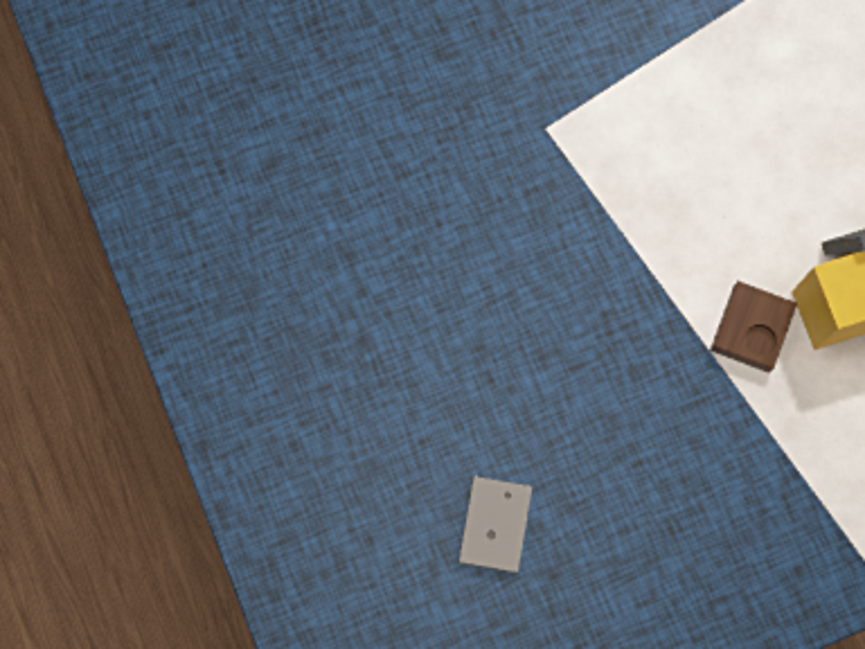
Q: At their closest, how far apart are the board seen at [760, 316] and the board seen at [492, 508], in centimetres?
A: 19.5 centimeters
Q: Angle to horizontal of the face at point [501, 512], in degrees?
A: 0°
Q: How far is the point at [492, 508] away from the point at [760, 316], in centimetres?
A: 28.0 centimeters
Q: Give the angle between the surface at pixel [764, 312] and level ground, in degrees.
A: 1°
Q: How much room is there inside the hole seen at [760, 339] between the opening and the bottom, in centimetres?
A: 0.6 centimeters
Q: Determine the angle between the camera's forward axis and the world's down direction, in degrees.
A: 16°
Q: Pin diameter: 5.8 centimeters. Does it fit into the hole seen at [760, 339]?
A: no
